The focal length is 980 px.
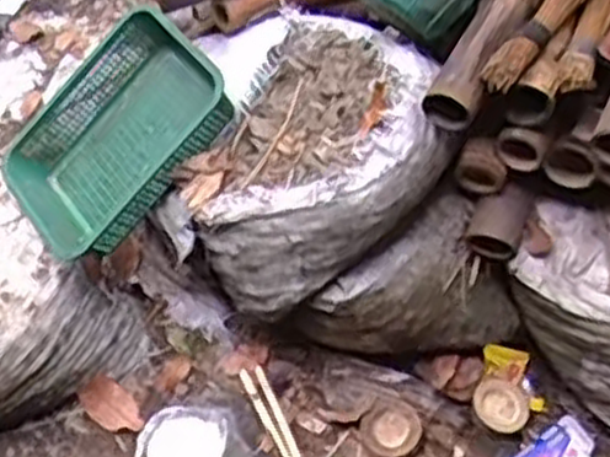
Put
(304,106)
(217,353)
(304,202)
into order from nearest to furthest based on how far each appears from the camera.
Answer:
(304,202)
(304,106)
(217,353)

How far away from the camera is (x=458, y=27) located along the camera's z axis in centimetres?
140.9

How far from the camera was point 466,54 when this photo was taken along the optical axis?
1387 mm

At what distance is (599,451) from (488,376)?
0.198m

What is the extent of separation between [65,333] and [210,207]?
30.1 centimetres

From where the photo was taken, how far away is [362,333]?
1483 mm

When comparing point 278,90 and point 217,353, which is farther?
point 217,353

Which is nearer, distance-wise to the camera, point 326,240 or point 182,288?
point 326,240

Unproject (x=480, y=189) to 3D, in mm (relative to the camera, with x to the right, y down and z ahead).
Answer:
(255, -57, 1420)

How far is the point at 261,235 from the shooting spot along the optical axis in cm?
133.8

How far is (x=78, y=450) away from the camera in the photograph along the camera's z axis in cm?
152.0

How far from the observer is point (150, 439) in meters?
1.399

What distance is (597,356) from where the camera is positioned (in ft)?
4.722

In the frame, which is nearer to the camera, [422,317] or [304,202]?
[304,202]

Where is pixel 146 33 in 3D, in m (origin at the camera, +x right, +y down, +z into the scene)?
(-0.247, -0.304, 1.507)

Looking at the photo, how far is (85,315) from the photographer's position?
4.815ft

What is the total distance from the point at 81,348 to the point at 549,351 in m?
0.711

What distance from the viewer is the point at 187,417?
4.655 feet

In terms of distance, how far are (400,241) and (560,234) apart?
234 mm

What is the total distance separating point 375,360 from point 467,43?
52.5 cm

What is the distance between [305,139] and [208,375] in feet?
1.451

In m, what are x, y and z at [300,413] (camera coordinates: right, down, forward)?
(-0.007, 0.291, 1.560)

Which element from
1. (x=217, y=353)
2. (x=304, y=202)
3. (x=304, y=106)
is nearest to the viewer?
(x=304, y=202)
